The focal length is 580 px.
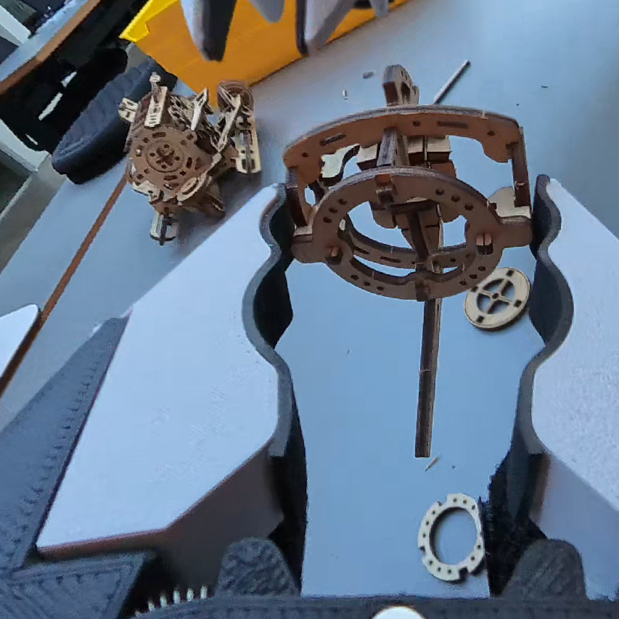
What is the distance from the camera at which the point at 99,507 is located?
0.242 ft

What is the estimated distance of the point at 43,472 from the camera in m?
0.08

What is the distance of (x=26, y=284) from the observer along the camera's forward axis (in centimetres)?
63.2

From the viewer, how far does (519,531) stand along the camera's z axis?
17.9 cm

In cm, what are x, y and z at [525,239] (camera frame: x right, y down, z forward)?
(4.5, -1.5, 11.4)

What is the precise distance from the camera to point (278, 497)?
0.08 meters

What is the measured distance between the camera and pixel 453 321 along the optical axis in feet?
0.80

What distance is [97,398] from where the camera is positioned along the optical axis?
8.7 cm

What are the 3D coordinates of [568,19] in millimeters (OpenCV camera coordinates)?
(153, -171, 305)

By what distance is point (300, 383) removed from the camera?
28.5 centimetres

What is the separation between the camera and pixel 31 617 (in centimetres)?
6.6

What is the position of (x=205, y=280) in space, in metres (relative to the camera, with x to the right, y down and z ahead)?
(-0.016, -0.006, 0.104)
